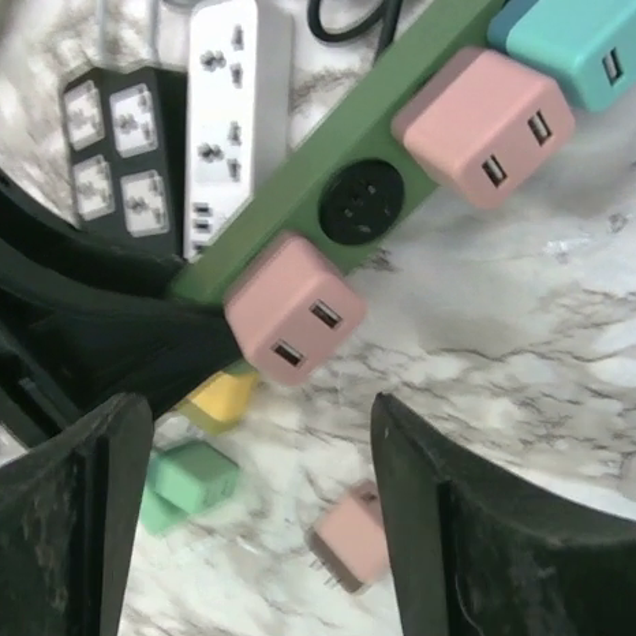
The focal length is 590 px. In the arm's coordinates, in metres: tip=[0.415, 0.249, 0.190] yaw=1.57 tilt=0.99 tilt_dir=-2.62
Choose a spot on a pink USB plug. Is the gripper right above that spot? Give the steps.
Pink USB plug: at (294, 307)
Going straight down, the gripper lands at: (484, 349)
Gap right in the image ≈ -0.017 m
Gap up in the image ≈ 0.023 m
Image right, in the arm's axes = (cos(yaw), sin(yaw)) = (cos(1.57), sin(1.57)) = (0.001, 1.000)
Image up, in the arm's axes = (-sin(yaw), cos(yaw)) = (-1.000, 0.001)
Move = gap right * image right + gap up * image up = -0.017 * (0.001, 1.000) + 0.023 * (-1.000, 0.001) = (-0.023, -0.017) m
Goal = tip + move = (0.415, 0.249) + (-0.023, -0.017) = (0.392, 0.232) m
Length of the move = sqrt((-0.023)^2 + (-0.017)^2) = 0.029 m
Lined up (within 0.02 m)? 0.029 >= 0.02, so no
